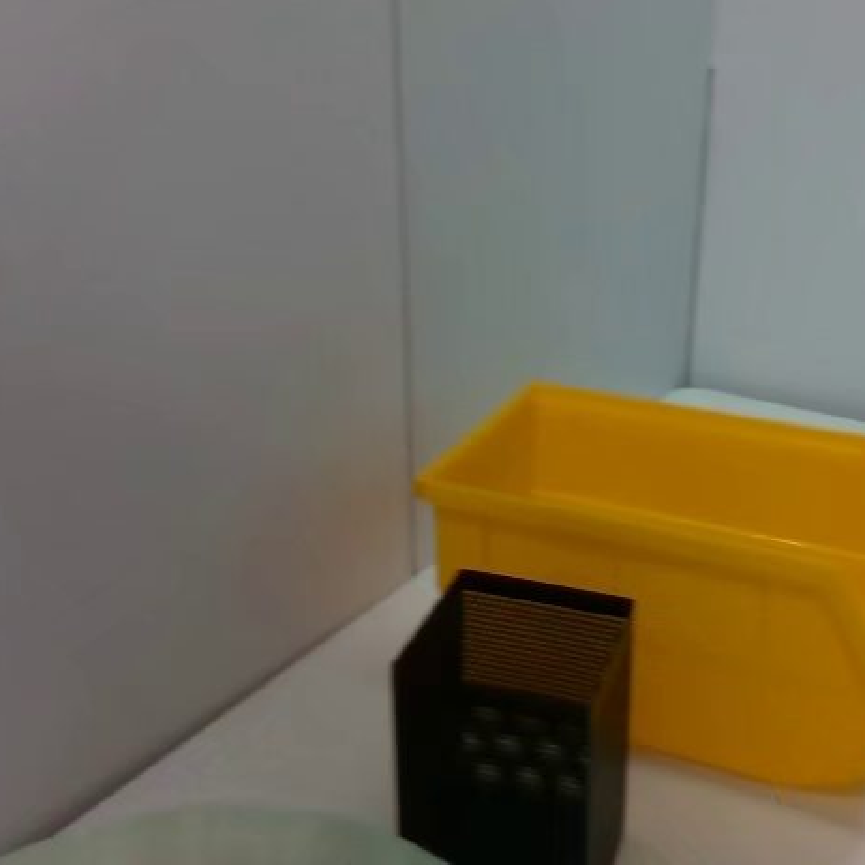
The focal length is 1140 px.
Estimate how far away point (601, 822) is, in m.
0.417
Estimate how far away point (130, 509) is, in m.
0.473
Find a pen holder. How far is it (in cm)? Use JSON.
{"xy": [522, 751], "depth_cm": 38.8}
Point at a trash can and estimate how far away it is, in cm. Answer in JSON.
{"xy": [682, 584], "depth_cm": 47.6}
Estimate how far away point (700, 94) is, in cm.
89.5
